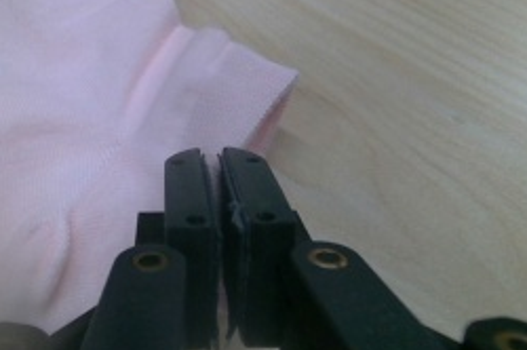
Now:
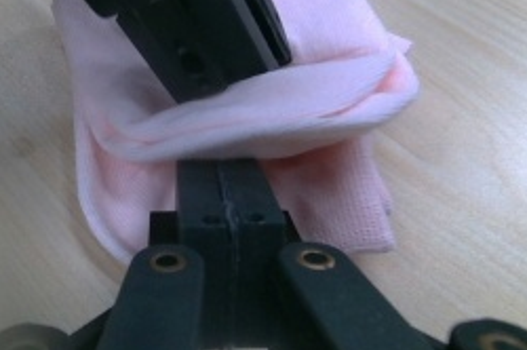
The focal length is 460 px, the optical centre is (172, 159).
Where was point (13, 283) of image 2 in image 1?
out of view
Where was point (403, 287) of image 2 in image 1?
hidden
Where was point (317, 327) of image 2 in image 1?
on the gripper
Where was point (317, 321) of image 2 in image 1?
on the gripper
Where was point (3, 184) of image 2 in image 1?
out of view
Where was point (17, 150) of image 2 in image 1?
out of view
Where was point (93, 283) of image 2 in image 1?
out of view
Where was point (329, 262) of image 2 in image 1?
on the gripper
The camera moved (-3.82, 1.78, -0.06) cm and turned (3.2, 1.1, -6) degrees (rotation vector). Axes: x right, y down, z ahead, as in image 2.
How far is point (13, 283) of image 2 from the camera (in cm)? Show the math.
In image 1: out of view, so can't triangulate
Estimated depth: about 10.5 cm
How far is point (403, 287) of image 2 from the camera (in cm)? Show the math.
In image 1: hidden, so can't triangulate
Estimated depth: about 10.8 cm
